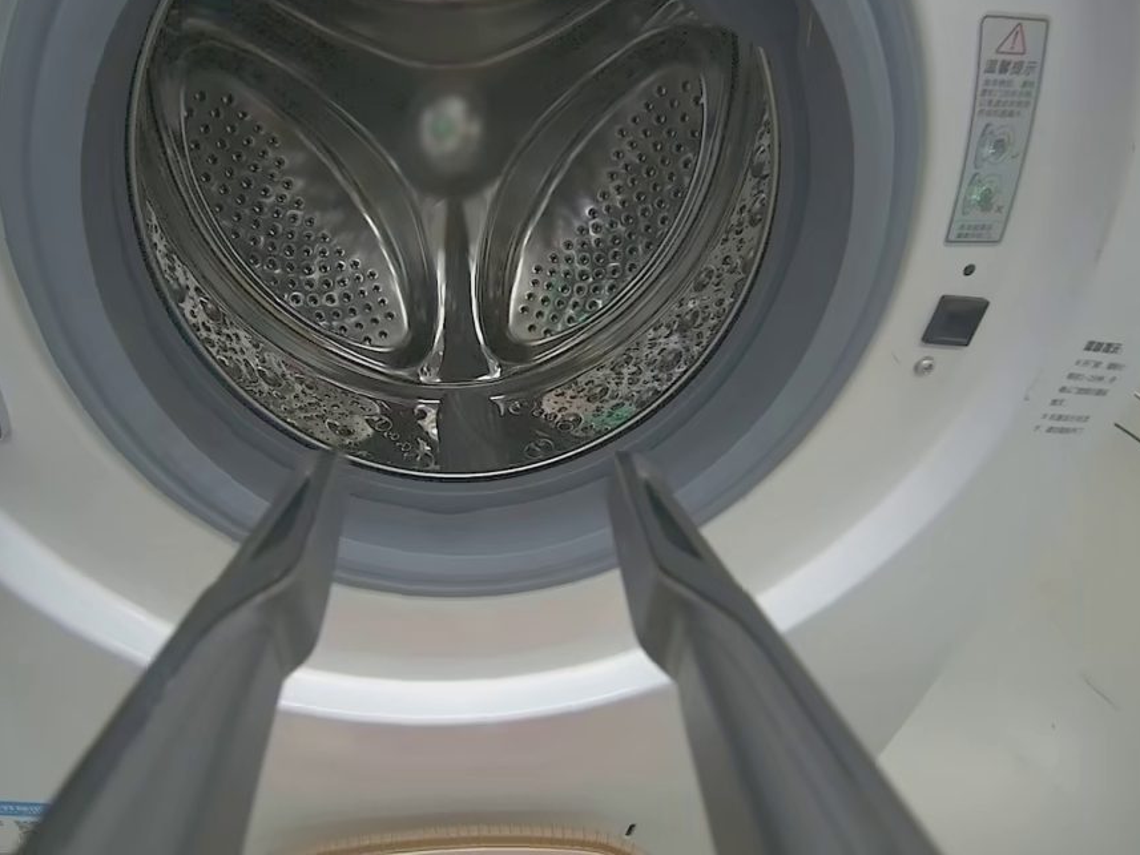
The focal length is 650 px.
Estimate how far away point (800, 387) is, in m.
0.281
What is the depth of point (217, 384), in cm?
32.9
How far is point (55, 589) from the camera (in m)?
0.291
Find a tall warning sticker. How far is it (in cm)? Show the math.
Pixel: (1010, 35)
Endpoints: (981, 243), (1017, 16)
Apparent size = sqrt((1017 - 981)^2 + (243 - 16)^2) = 230 px
Real size ≈ 7.9 cm
Distance = focal length * real size / apparent size = 650 * 7.9 / 230 = 22.3 cm
